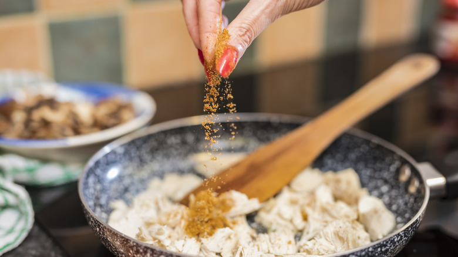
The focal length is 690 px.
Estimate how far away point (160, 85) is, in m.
0.860
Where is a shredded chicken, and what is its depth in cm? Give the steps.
Location: (282, 215)
Edge pixels: (108, 222), (392, 215)
Size in pixels = sqrt((392 - 108)^2 + (222 - 215)^2) = 284 px
Physical size ≈ 21.9 cm
Depth = focal length * physical size / size in pixels = 690 * 21.9 / 284 = 53.2 cm
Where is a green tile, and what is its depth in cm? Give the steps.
Location: (87, 50)
Edge pixels: (51, 45), (121, 54)
Size in pixels = sqrt((121 - 51)^2 + (54 - 45)^2) = 71 px
Physical size ≈ 8.1 cm
Depth = focal length * physical size / size in pixels = 690 * 8.1 / 71 = 78.7 cm
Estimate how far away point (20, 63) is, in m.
0.741
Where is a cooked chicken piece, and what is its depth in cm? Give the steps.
Location: (214, 164)
Edge pixels: (194, 166), (246, 155)
Size in pixels = sqrt((246 - 194)^2 + (166 - 155)^2) = 53 px
Physical size ≈ 4.9 cm
Depth = focal length * physical size / size in pixels = 690 * 4.9 / 53 = 63.8 cm
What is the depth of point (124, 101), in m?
0.684
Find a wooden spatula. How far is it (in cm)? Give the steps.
Location: (318, 132)
Edge pixels: (182, 203), (434, 58)
Size in pixels = sqrt((434 - 182)^2 + (203 - 58)^2) = 291 px
Physical size ≈ 25.2 cm
Depth = focal length * physical size / size in pixels = 690 * 25.2 / 291 = 59.8 cm
